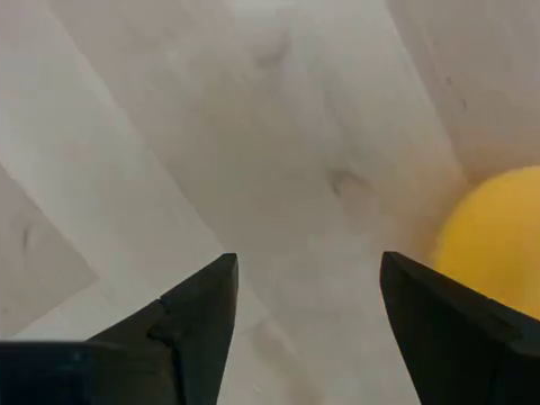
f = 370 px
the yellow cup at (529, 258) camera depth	111 mm.
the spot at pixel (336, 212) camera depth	142 mm.
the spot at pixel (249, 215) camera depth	140 mm.
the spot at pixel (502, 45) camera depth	131 mm.
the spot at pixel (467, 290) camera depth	78 mm.
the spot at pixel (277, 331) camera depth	154 mm.
